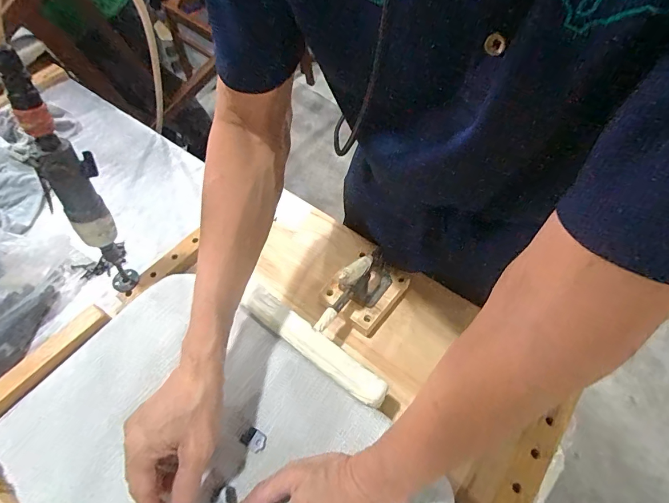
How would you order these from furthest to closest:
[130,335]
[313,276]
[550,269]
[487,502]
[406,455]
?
[313,276]
[130,335]
[487,502]
[406,455]
[550,269]

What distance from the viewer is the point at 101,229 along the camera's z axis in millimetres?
457

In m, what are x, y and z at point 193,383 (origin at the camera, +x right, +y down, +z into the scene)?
(-0.121, 0.114, 0.336)

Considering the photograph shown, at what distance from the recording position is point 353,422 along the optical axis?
0.40m

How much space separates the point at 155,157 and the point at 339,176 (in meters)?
0.99

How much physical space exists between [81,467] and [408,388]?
358 mm

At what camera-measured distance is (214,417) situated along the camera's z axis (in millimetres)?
338

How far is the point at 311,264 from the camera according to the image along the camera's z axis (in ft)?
1.91

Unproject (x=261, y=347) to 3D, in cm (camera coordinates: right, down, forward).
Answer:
(-8.3, 10.8, 44.2)

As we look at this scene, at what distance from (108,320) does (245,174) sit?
0.28 metres

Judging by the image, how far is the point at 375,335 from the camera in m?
0.52

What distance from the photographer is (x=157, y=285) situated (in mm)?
513

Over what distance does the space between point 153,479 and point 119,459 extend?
0.307 feet

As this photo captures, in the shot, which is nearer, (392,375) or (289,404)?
(289,404)

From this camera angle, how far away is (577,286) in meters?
0.18

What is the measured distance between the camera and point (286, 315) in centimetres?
46.3

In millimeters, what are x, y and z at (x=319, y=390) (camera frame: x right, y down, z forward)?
(-15, 147, 415)

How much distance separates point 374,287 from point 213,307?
9.42 inches

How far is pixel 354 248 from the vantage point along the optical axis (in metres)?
0.57

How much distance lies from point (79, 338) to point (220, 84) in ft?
1.13

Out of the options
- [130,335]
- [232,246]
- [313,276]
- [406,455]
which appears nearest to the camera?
[406,455]

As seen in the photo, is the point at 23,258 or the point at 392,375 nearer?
the point at 392,375

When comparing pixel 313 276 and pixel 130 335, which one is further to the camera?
pixel 313 276
